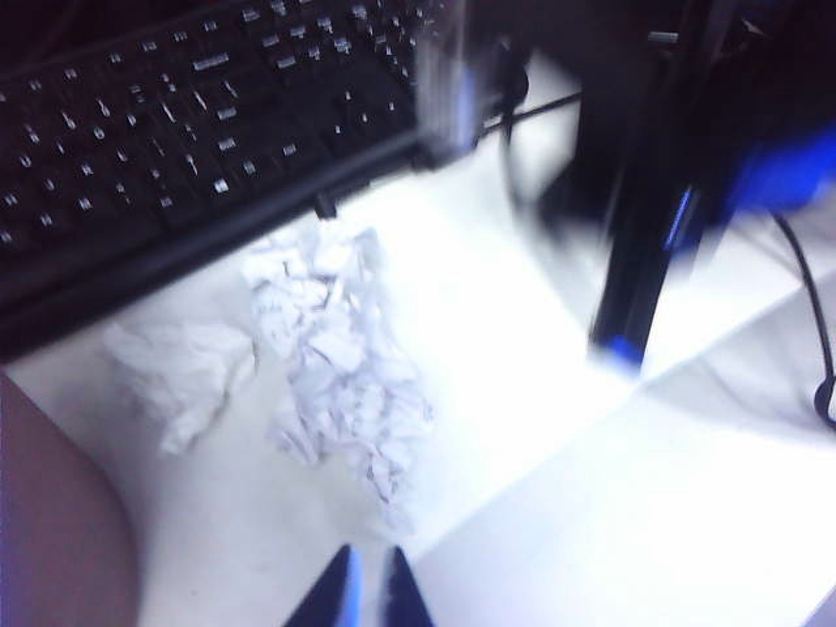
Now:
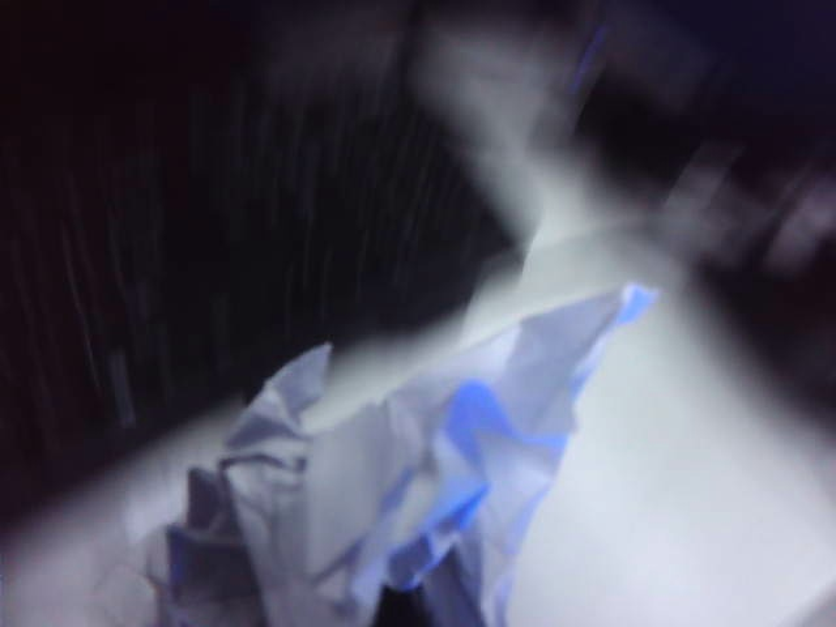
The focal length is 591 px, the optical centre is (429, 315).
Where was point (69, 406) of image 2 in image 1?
[188, 216]
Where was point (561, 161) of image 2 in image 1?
hidden
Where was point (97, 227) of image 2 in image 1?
[185, 87]
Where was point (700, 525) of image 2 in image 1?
hidden
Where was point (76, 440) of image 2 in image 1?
[197, 240]
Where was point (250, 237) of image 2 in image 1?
[301, 92]
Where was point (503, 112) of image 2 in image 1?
out of view
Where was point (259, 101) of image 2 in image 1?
out of view
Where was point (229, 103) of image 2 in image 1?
out of view
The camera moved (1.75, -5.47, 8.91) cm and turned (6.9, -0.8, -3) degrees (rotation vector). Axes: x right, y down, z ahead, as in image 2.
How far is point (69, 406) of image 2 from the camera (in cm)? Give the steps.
Match in image 1: (188, 216)
Lens distortion: small
With the camera's turn undone = (188, 216) rotated by (-6.9, 0.8, 3) degrees = (204, 276)
Parallax in x = 204 − 69 = 135 px
Pixels from centre = 204 − 429 = -225 px
Depth = (focal length × move right − pixels from centre × move ahead) ÷ parallax = (591 × 1.75 − (-225) × 8.91) ÷ 135 = (1034.25 − (-2004.75)) ÷ 135 = 3039 ÷ 135 = 22.5 cm
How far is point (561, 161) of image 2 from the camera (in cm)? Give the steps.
Match in image 1: hidden, so can't triangulate
Estimated depth ≈ 34.9 cm
